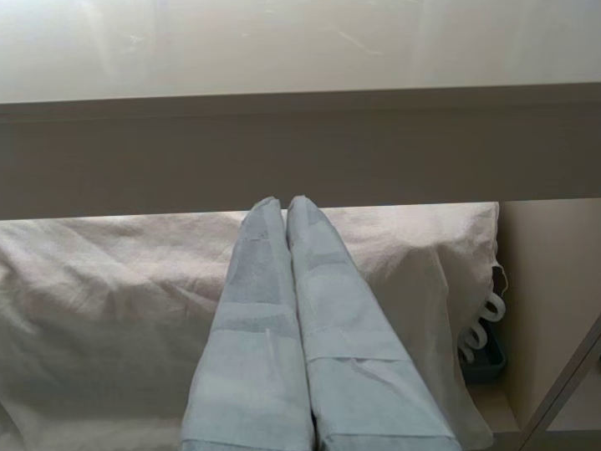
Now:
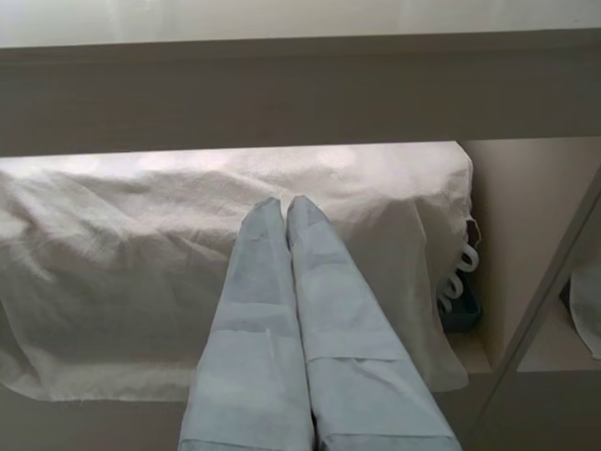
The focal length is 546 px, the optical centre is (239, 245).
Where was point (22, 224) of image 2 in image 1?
[1, 271]
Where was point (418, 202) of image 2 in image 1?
[439, 249]
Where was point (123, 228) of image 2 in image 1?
[112, 276]
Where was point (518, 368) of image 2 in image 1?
[549, 427]
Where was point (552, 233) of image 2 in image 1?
[596, 292]
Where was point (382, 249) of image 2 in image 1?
[399, 301]
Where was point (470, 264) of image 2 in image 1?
[495, 313]
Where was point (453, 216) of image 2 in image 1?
[477, 262]
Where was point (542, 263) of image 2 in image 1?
[581, 324]
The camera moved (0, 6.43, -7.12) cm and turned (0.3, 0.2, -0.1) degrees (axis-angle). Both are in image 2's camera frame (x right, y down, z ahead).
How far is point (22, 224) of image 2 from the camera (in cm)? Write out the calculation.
Same point in image 1: (1, 271)
Lens distortion: small
Corrected for the turn = (1, 271) rotated by (-0.3, -0.2, 0.1) degrees = (-1, 273)
Parallax in y = 273 - 224 = 49 px
Pixels from centre = 273 - 245 = 28 px
Depth = (focal length · move down - pixels from centre · move ahead) / parallax = (546 · 6.43 - 28 · (-7.12)) / 49 = (3510.78 - (-199.36)) / 49 = 3710.14 / 49 = 75.7 cm
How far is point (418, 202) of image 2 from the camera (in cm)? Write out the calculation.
Same point in image 1: (439, 249)
Lens distortion: small
Corrected for the turn = (439, 249) rotated by (-0.3, -0.2, 0.1) degrees = (437, 252)
Parallax in y = 252 - 202 = 50 px
Pixels from centre = 252 - 245 = 7 px
Depth = (focal length · move down - pixels from centre · move ahead) / parallax = (546 · 6.43 - 7 · (-7.12)) / 50 = (3510.78 - (-49.84)) / 50 = 3560.62 / 50 = 71.2 cm
